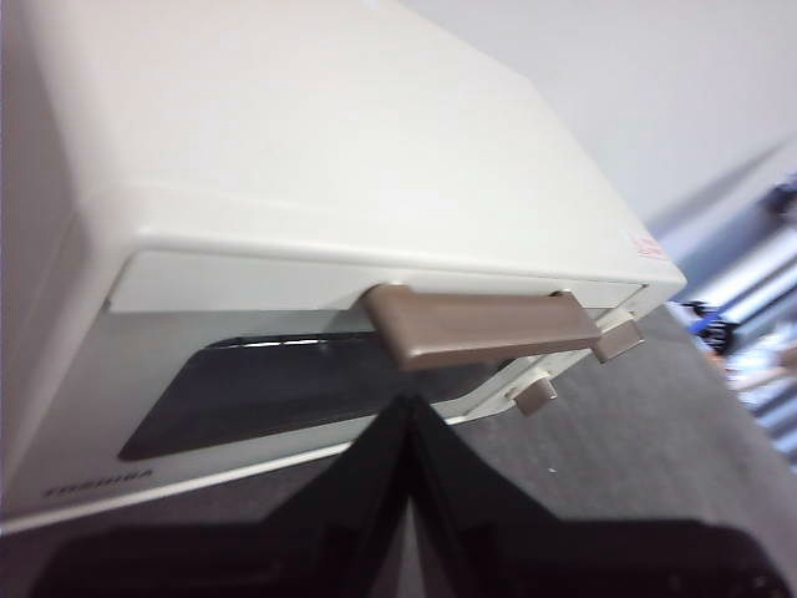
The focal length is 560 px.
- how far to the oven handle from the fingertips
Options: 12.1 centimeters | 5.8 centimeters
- 5.8 centimeters
